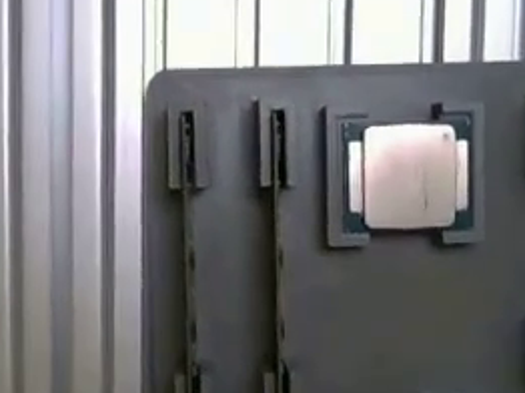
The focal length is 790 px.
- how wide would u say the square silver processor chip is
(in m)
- around 0.040 m
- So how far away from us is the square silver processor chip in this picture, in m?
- around 0.320 m
